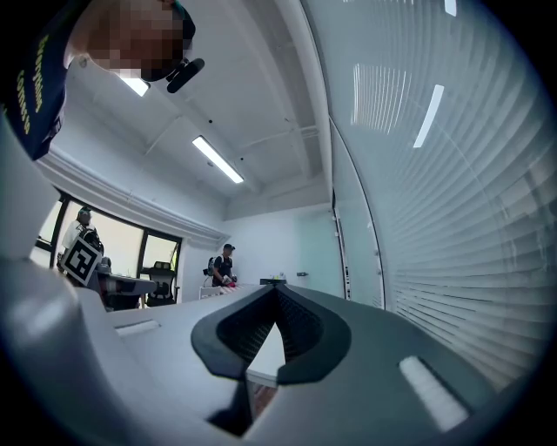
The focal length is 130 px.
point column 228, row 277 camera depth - 8.2ft
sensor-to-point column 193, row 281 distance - 9.0ft
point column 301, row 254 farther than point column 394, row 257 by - 7.5ft
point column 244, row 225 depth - 11.7ft
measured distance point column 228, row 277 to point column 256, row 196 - 7.6ft
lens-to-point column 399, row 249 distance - 1.3ft
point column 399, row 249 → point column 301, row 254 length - 7.8ft
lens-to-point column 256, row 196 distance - 12.4ft
